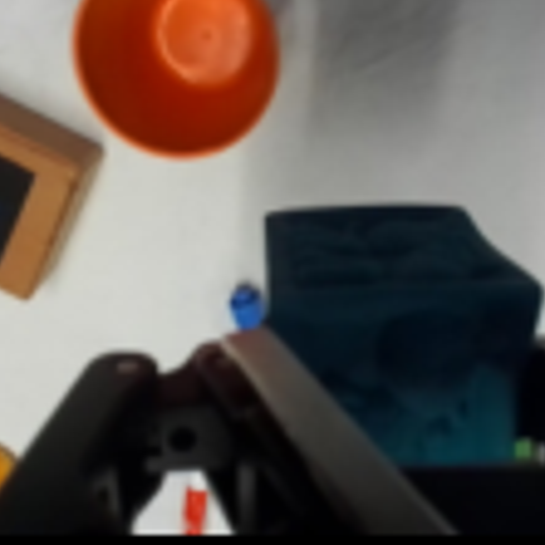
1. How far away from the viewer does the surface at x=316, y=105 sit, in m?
0.301 metres.
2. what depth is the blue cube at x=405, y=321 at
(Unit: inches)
4.7 inches.
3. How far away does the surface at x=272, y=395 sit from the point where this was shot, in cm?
9.5 centimetres.
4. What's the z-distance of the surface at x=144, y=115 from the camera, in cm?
25.4 centimetres.
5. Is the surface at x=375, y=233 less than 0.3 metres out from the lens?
Yes.
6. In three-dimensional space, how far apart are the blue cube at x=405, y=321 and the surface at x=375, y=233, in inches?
1.2 inches.
